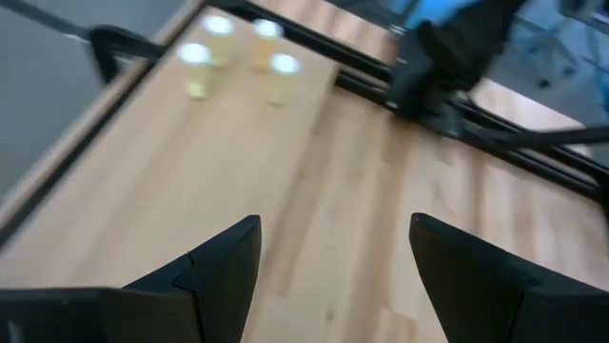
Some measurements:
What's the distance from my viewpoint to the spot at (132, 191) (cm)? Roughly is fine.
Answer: About 29 cm.
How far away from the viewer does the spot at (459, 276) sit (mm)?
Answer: Looks like 77 mm.
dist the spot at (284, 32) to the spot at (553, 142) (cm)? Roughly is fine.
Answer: That's roughly 44 cm.
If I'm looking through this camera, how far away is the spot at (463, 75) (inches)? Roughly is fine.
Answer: Approximately 16 in.
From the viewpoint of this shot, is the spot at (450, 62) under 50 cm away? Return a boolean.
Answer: True
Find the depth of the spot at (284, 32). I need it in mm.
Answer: It's 497 mm away.
